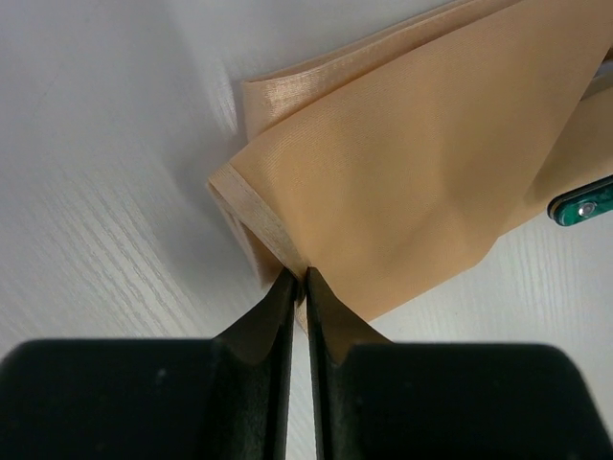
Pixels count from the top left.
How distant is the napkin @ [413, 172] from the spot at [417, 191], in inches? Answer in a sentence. distance from the spot at [417, 191] to the napkin @ [413, 172] is roughly 0.3 in
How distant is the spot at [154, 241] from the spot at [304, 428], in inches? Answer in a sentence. distance from the spot at [304, 428] to the spot at [154, 241] is roughly 4.9 in
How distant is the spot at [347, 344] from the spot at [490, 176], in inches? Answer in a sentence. distance from the spot at [490, 176] to the spot at [347, 344] is roughly 4.5 in
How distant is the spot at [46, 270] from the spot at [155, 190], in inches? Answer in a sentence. distance from the spot at [155, 190] to the spot at [46, 270] is roughly 1.9 in
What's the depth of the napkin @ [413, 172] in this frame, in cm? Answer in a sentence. The camera is separated from the napkin @ [413, 172] by 14.6 cm.
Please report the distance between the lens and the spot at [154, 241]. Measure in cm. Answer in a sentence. The estimated depth of the spot at [154, 241] from the camera is 13.9 cm.
